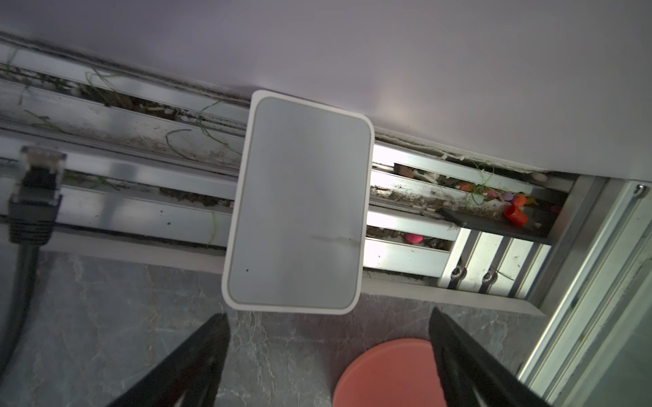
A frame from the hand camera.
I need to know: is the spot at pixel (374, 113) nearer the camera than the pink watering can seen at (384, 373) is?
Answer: Yes
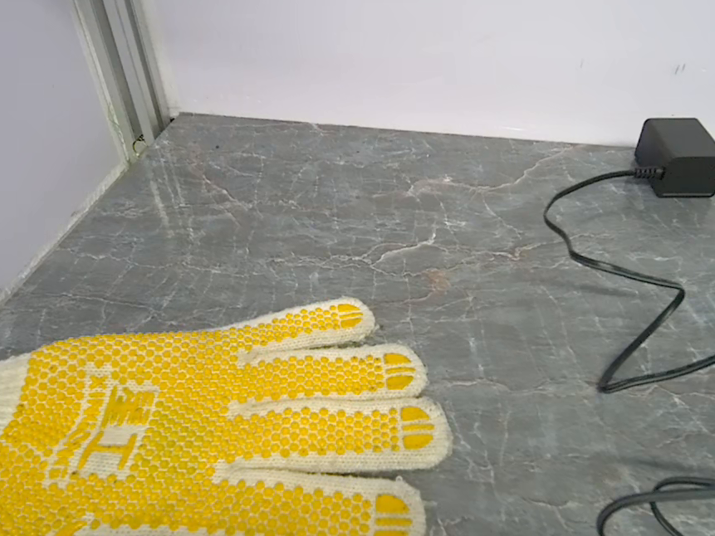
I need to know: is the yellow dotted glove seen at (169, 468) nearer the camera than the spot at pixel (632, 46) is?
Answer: Yes
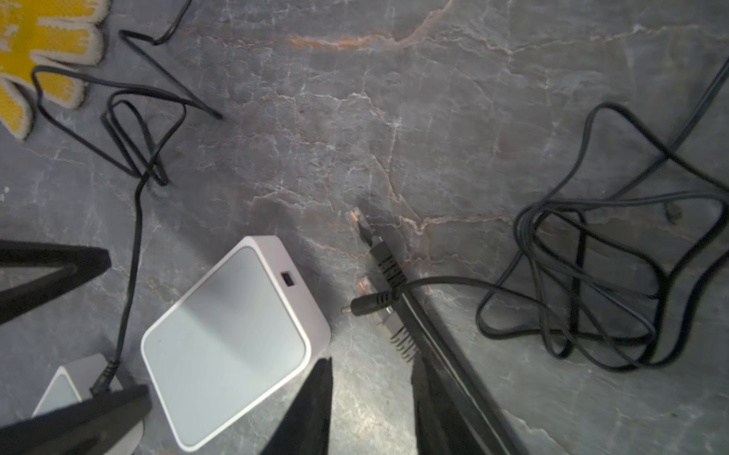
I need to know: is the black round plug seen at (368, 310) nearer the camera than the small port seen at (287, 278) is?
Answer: Yes
